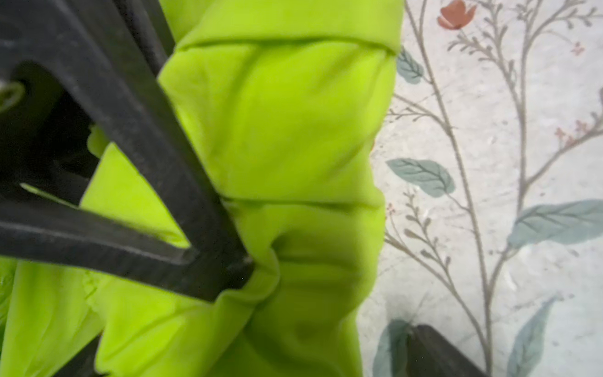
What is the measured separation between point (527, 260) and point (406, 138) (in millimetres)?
51

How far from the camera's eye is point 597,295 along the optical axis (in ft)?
0.33

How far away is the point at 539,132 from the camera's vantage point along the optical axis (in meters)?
0.11

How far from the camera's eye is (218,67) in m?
0.06

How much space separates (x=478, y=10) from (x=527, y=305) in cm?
9.5

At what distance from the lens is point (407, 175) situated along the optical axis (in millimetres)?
122

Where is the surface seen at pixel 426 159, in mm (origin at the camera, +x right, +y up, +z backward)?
(45, 10, -120)

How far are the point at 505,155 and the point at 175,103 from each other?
0.10m

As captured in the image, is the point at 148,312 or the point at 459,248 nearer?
the point at 148,312

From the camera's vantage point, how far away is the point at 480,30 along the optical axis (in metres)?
0.12

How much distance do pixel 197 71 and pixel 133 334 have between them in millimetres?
59

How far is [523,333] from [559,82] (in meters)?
0.07

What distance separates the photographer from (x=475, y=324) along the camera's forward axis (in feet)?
0.36

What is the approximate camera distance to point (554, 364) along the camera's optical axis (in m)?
0.10

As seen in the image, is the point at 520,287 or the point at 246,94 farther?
the point at 520,287

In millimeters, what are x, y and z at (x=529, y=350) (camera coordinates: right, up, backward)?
(67, -44, -104)

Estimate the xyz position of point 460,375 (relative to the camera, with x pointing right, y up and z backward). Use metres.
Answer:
(0.036, -0.040, -0.079)

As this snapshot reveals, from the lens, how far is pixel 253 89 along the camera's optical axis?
62mm

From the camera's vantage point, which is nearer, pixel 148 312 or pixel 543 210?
pixel 148 312

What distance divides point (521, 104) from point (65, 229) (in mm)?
137

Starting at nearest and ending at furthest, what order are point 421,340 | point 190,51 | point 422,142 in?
1. point 190,51
2. point 421,340
3. point 422,142

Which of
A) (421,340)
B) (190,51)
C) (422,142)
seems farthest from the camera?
(422,142)

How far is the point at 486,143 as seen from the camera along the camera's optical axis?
0.11 m
